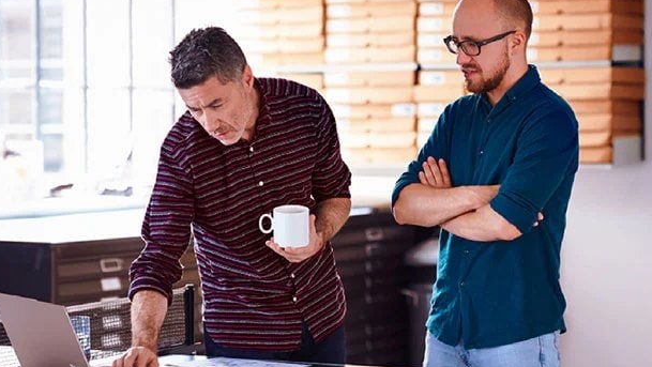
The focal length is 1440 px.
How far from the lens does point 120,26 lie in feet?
24.4

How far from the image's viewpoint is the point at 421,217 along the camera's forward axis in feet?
12.7

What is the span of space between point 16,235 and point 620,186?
2947mm

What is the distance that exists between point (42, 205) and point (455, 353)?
11.9 ft

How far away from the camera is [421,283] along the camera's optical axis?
7401 mm

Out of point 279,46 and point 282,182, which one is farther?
point 279,46

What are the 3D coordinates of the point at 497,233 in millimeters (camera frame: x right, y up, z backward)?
(422, -124, -3544)

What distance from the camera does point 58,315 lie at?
2967 mm

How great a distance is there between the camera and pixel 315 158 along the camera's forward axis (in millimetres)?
3791

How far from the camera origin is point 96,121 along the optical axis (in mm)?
7304

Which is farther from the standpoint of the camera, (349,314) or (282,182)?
(349,314)

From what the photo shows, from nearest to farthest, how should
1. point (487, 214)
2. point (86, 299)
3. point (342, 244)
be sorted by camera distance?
point (487, 214), point (86, 299), point (342, 244)

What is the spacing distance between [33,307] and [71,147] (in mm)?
4227

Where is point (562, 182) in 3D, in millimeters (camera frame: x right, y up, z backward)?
(608, 3, -3699)

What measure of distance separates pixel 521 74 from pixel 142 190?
4000mm

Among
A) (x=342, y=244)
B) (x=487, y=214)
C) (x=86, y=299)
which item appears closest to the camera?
(x=487, y=214)

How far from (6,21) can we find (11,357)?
3.27 m

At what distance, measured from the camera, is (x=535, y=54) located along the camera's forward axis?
670 cm

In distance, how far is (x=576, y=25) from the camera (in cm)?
658

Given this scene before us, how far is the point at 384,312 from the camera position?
23.8 ft

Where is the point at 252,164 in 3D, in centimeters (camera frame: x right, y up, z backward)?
(-19, 5, -368)

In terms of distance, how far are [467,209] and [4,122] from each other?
3.61 metres

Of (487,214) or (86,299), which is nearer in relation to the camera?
(487,214)
